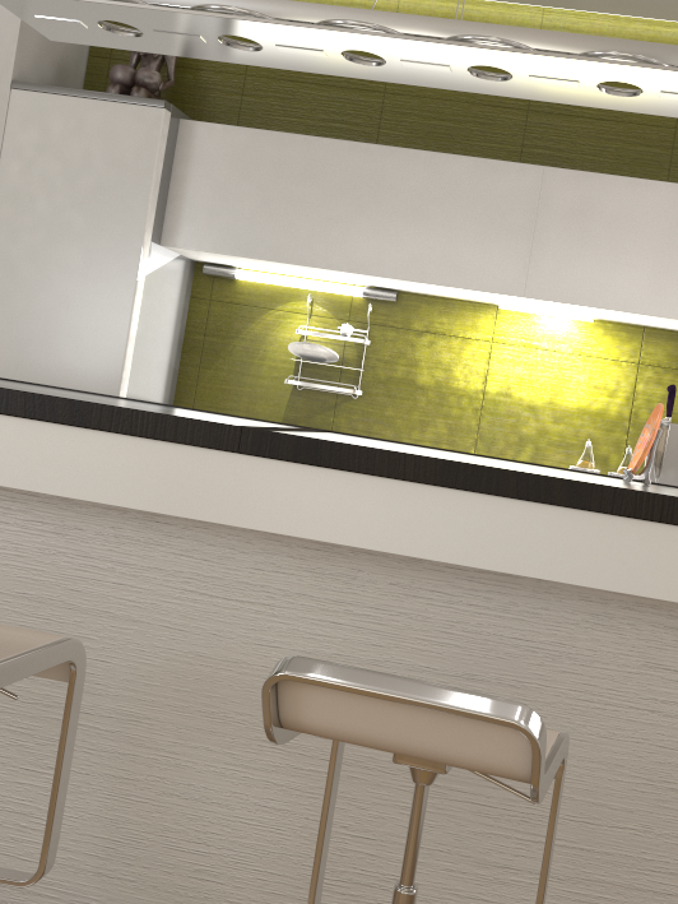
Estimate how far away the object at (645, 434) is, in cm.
262.0
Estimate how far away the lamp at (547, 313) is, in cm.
397.0
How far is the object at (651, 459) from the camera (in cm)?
261.9
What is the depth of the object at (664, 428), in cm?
376.9
